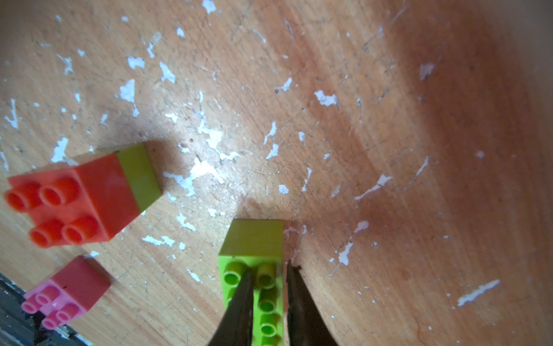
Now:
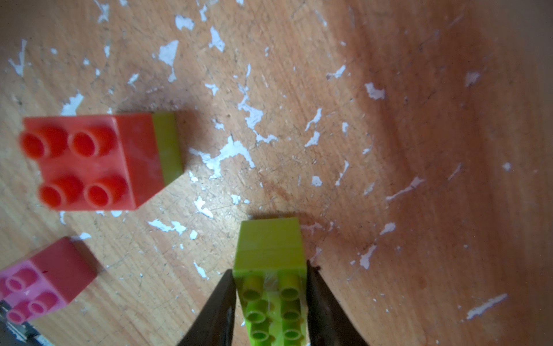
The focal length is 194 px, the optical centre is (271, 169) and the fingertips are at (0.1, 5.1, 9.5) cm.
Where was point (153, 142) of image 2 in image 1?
[121, 176]
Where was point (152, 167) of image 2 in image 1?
[123, 200]
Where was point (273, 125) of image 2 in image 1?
[233, 143]
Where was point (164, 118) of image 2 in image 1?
[132, 152]
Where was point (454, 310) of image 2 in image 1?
[443, 298]
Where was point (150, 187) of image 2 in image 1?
[123, 217]
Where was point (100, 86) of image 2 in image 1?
[79, 128]
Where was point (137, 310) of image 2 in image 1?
[148, 311]
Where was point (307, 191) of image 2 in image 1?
[276, 199]
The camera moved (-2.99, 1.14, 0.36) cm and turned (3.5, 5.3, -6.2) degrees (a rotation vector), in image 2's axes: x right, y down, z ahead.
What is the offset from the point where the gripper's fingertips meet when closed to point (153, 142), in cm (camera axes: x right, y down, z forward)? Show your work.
Same point in image 1: (121, 176)
Lens distortion: small
With the camera's turn undone = (121, 176) rotated by (-3.5, -5.3, 6.2) degrees = (89, 170)
Disparity in x = 89 - 153 = -64 px
Pixels from centre = 89 - 271 = -182 px
Depth = (focal length × move right - pixels from centre × move ahead) / disparity = (194 × (-2.99) - (-182) × 0.36) / (-64) = (-580.06 - (-65.52)) / (-64) = -514.54 / (-64) = 8.0 cm
Right of the camera = (x - centre x) × depth / focal length = (153 - 271) × 8.0 / 194 = -4.9 cm
Down from the camera = (y - centre y) × depth / focal length = (142 - 169) × 8.0 / 194 = -1.1 cm
Offset = (right, down, depth) - fingertips = (-4.9, -1.1, 8.0) - (0.1, 5.1, 9.5) = (-5.0, -6.2, -1.5) cm
Between the fingers? no
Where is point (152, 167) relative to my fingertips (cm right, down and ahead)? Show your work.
Same point in image 1: (123, 200)
Lens distortion: small
With the camera's turn undone = (123, 200) rotated by (-3.5, -5.3, 6.2) degrees = (87, 197)
Disparity in x = 87 - 152 = -65 px
Pixels from centre = 87 - 271 = -184 px
Depth = (focal length × move right - pixels from centre × move ahead) / disparity = (194 × (-2.99) - (-184) × 0.36) / (-65) = (-580.06 - (-66.24)) / (-65) = -513.82 / (-65) = 7.9 cm
Right of the camera = (x - centre x) × depth / focal length = (152 - 271) × 7.9 / 194 = -4.8 cm
Down from the camera = (y - centre y) × depth / focal length = (167 - 169) × 7.9 / 194 = -0.1 cm
Offset = (right, down, depth) - fingertips = (-4.8, -0.1, 7.9) - (0.1, 5.1, 9.5) = (-4.9, -5.2, -1.6) cm
Between the fingers? no
